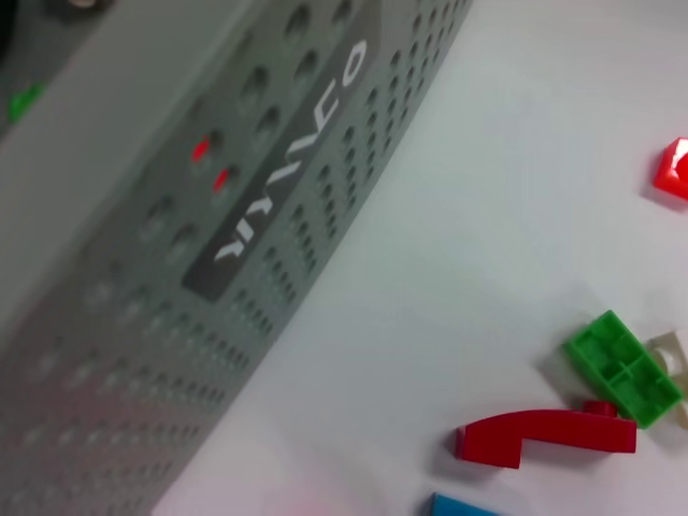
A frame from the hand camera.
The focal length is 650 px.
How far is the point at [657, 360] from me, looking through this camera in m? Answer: Approximately 0.194 m
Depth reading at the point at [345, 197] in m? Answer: Approximately 0.165 m
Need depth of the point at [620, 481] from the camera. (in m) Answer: Approximately 0.194 m
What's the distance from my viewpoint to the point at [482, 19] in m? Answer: Approximately 0.232 m
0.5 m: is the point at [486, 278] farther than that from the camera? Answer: No
